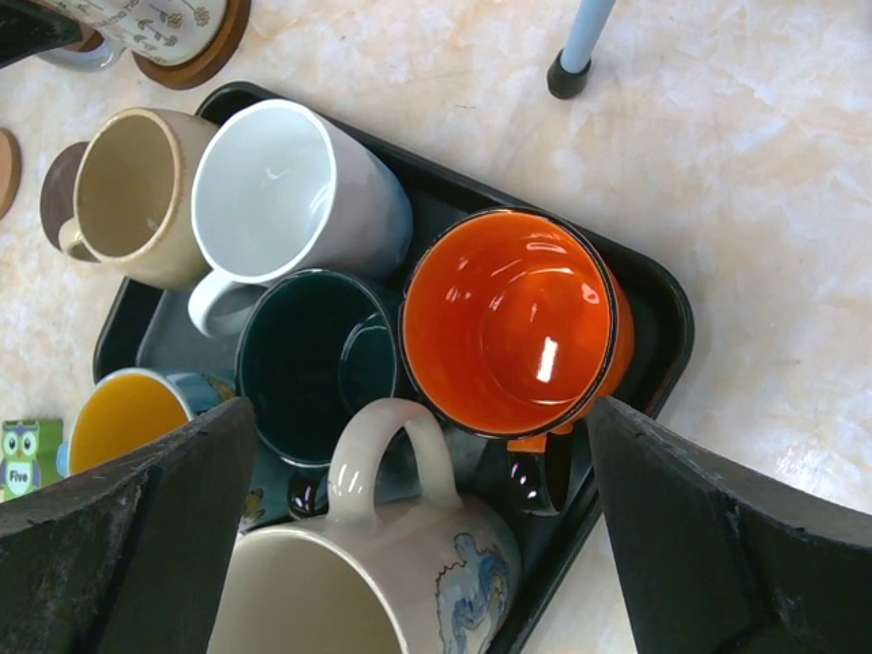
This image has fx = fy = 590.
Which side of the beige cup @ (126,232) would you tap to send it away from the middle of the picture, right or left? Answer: Right
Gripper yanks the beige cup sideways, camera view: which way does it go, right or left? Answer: Right
